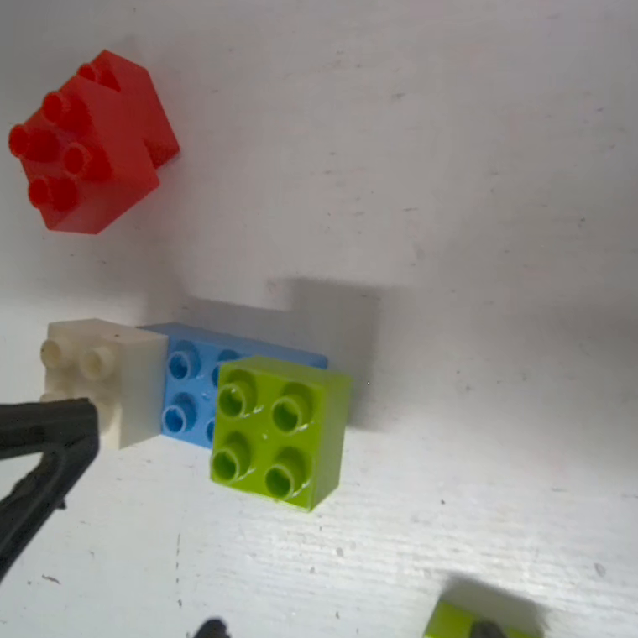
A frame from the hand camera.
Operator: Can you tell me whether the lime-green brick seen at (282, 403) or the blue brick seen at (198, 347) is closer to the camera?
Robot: The lime-green brick
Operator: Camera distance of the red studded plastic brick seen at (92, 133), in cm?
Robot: 16.2 centimetres
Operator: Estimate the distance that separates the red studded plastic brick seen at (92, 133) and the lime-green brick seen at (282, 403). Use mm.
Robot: 91 millimetres
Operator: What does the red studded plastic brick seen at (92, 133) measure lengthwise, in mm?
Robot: 51 millimetres
